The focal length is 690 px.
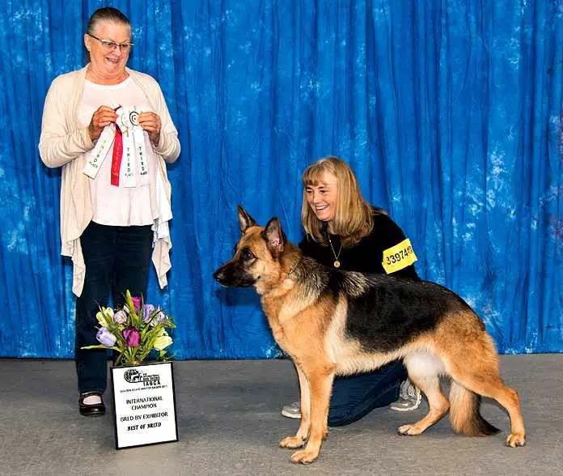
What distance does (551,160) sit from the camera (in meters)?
4.92

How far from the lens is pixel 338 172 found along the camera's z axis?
3.48m

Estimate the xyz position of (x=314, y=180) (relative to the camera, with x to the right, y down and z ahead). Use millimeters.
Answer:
(165, -288, 3490)

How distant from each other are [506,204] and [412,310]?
7.01 feet

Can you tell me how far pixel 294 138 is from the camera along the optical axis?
4.89 metres

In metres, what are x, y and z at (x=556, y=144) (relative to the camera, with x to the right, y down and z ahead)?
(1.96, -0.66, 4.92)

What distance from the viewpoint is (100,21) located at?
11.2ft

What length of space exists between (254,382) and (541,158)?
2571 millimetres

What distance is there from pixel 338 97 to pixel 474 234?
1380mm

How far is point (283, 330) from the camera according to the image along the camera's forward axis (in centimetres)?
313

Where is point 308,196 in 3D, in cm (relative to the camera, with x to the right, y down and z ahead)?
(14, -21, 355)

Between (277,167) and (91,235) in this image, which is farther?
(277,167)

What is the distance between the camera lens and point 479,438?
10.6 feet

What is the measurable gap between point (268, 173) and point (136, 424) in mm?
2278

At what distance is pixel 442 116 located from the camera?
16.0ft

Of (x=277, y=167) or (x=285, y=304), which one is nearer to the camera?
(x=285, y=304)

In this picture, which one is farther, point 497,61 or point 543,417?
point 497,61

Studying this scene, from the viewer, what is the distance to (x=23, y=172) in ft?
16.1

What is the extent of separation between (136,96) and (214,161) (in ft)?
4.42

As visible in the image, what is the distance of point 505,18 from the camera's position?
4832 mm

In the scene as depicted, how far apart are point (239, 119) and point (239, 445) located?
249cm
